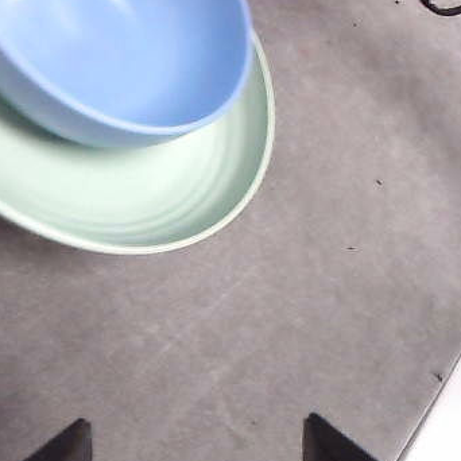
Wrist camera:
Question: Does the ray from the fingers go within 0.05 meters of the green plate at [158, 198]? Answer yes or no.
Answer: Yes.

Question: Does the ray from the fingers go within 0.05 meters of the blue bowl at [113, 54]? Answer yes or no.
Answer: No.

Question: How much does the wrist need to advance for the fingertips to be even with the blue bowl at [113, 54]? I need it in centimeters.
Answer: 28 centimeters.

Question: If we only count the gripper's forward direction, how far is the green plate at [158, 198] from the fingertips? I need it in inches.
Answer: 10 inches.

